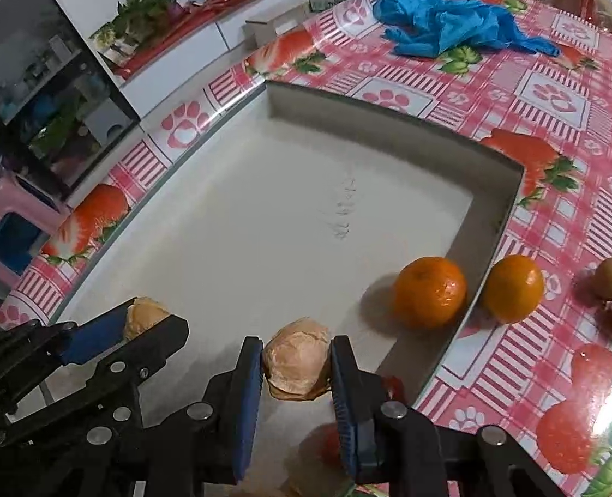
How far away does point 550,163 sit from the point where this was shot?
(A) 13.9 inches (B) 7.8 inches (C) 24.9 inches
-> B
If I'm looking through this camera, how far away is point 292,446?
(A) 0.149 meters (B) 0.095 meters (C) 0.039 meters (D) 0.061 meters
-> A
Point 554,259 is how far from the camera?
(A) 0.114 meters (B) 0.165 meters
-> B
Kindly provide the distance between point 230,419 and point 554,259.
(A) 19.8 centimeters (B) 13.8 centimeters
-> A
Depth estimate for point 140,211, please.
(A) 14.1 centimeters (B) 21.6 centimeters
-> B
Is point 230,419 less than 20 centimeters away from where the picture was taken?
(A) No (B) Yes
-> B
